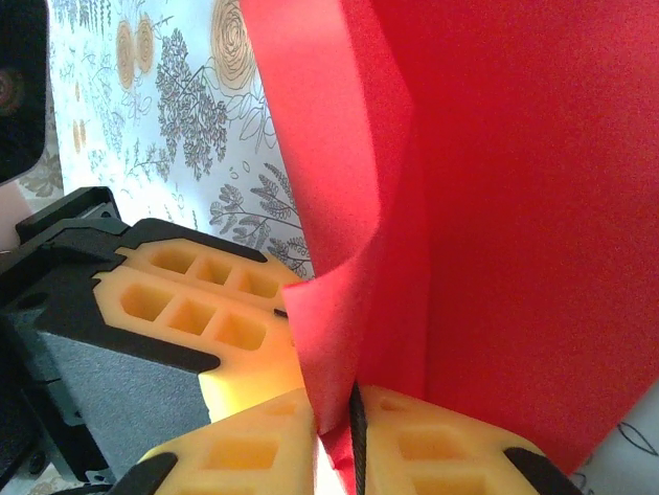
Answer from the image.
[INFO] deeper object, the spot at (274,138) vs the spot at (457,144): spot at (274,138)
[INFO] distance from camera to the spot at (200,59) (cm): 16.8
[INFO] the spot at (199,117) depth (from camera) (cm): 17.6
